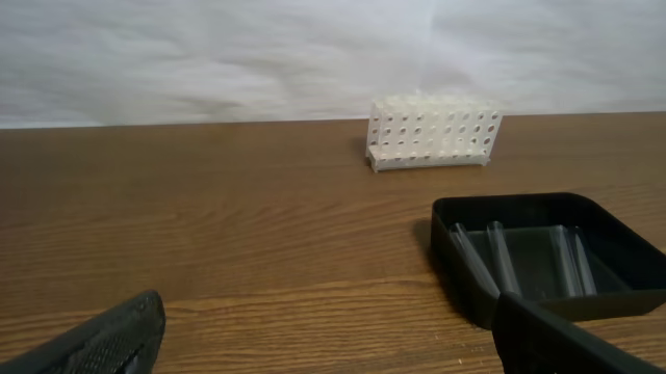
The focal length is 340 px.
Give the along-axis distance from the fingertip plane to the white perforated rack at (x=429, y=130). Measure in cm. ~38.1 cm
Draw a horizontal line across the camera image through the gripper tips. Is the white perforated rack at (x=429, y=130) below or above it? above
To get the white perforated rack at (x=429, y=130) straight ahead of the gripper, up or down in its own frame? down
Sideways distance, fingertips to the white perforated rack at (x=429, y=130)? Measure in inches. right by 5.1 in
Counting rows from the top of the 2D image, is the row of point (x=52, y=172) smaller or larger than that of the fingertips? smaller
